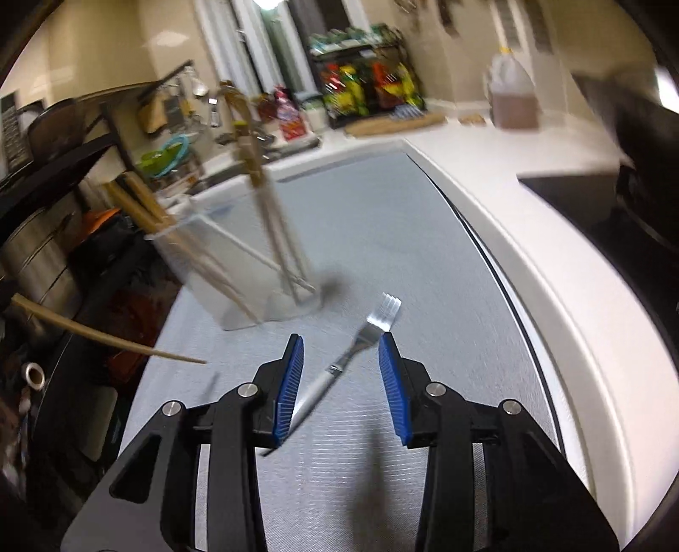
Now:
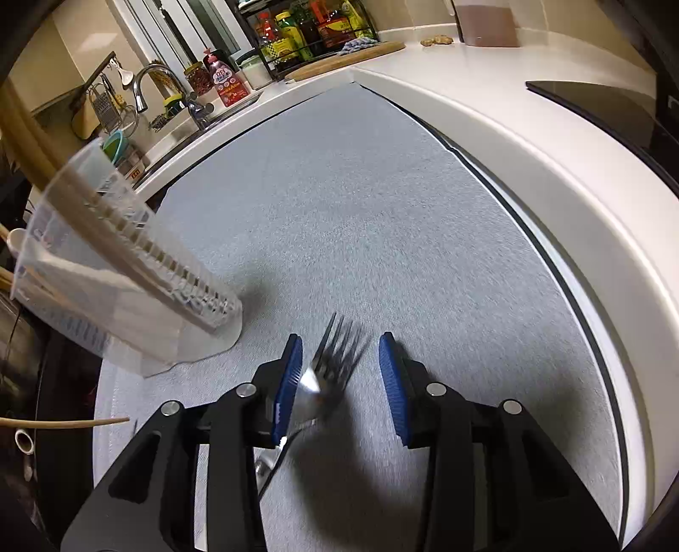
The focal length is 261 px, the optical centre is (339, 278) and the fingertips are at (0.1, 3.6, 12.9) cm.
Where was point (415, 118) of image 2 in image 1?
[443, 194]
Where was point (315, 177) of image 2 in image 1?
[369, 223]
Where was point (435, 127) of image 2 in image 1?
[454, 204]
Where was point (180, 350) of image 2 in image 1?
[271, 312]
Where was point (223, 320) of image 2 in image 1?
[311, 296]
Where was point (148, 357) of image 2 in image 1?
[238, 309]
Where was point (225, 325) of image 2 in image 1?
[308, 299]
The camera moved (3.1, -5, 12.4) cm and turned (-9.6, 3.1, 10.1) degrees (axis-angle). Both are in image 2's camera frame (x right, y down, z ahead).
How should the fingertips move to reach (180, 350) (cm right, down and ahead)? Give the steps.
Same point in image 1: (271, 312)
Lens distortion: too large to triangulate
Depth by eye ≈ 16.5 cm
Right of the camera ≈ -12.0 cm
Down from the camera ≈ 5.5 cm
Offset = (right, down, depth) - fingertips = (-12.0, 5.5, 16.5) - (0.1, 3.6, 12.9) = (-12.1, 1.9, 3.6) cm
If I closed now, would that point be between the fingertips? no
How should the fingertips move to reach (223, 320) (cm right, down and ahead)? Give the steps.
Same point in image 1: (311, 296)
Lens distortion: too large to triangulate
Depth by eye ≈ 15.9 cm
Right of the camera ≈ -7.7 cm
Down from the camera ≈ 2.8 cm
Offset = (right, down, depth) - fingertips = (-7.7, 2.8, 15.9) - (0.1, 3.6, 12.9) = (-7.8, -0.8, 3.0) cm
If I closed now, would that point be between the fingertips? no
